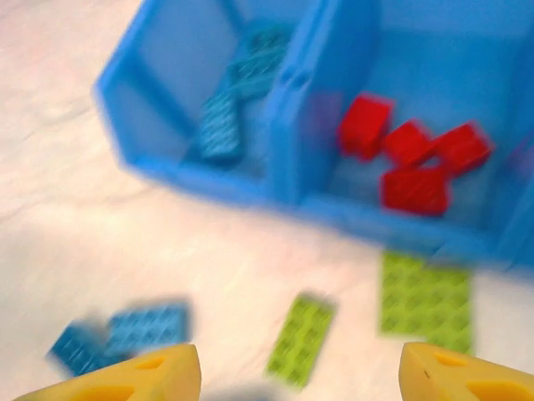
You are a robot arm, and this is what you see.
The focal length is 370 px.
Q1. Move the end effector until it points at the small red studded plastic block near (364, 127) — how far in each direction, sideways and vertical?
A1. 0.055 m to the right, 0.012 m up

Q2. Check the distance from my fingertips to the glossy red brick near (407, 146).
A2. 0.240 m

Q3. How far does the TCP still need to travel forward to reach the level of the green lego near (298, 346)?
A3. 0.137 m

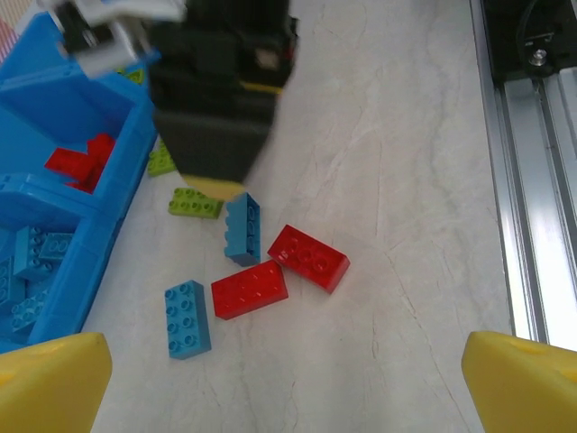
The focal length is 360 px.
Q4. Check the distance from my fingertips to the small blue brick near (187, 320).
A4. 0.244 m

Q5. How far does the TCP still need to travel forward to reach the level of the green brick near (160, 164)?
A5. 0.348 m

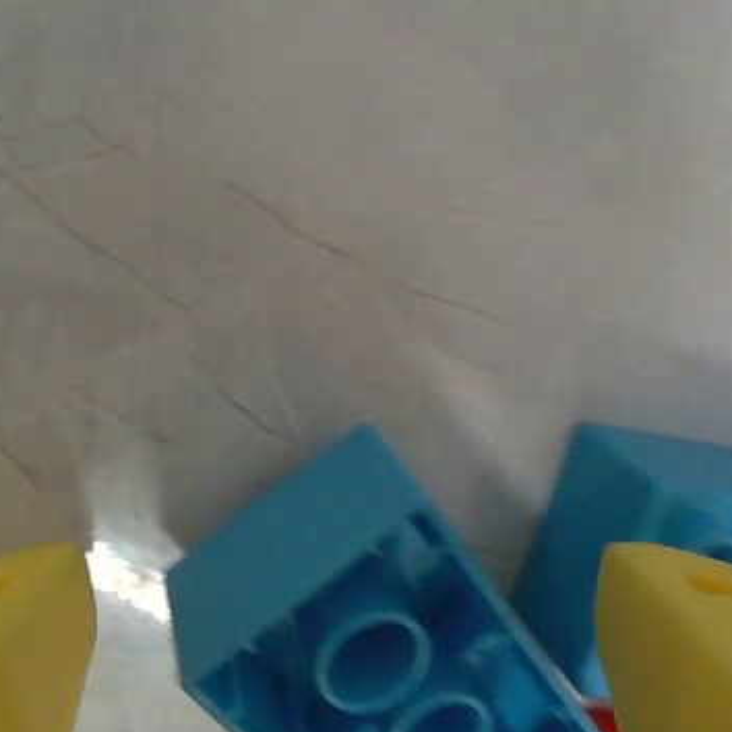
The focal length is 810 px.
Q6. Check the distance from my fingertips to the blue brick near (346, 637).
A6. 0.005 m

